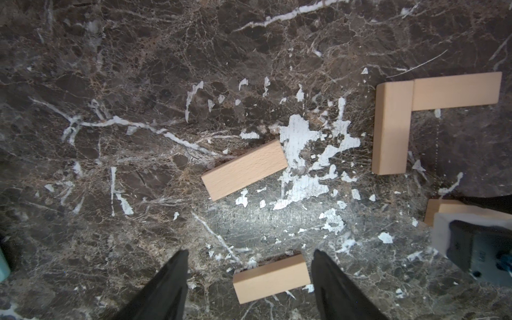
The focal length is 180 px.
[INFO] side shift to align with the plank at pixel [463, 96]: 216 millimeters to the right
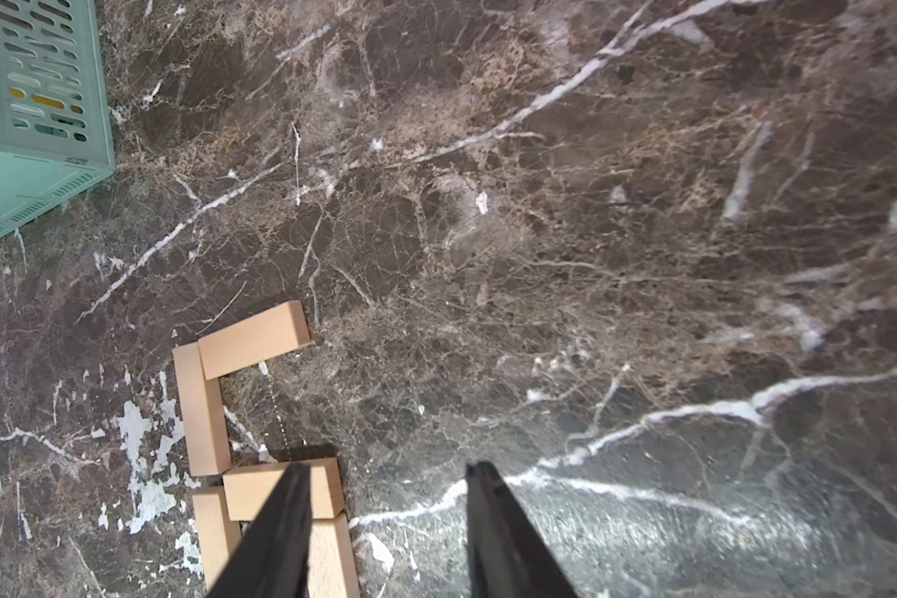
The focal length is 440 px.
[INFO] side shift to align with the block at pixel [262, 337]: 86 millimeters to the left
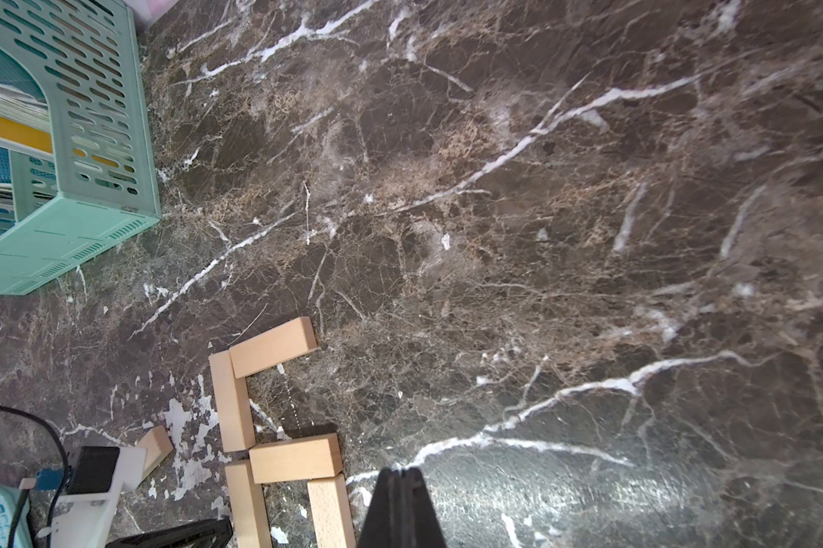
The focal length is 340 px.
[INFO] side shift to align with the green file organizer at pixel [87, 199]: 299 millimeters to the left
